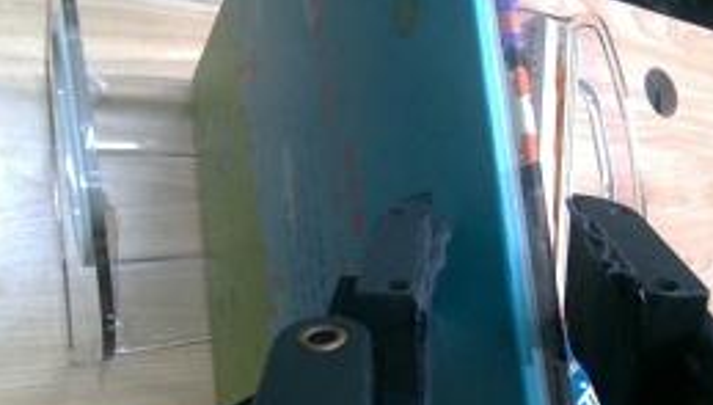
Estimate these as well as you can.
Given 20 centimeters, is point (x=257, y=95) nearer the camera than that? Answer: No
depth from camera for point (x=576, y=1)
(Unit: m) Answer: 0.518 meters
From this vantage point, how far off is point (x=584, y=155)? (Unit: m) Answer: 0.302 meters
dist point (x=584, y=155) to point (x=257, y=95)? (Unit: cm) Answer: 16.9 centimeters
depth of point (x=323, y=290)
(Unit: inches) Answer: 7.3 inches
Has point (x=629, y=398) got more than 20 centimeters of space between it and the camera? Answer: No
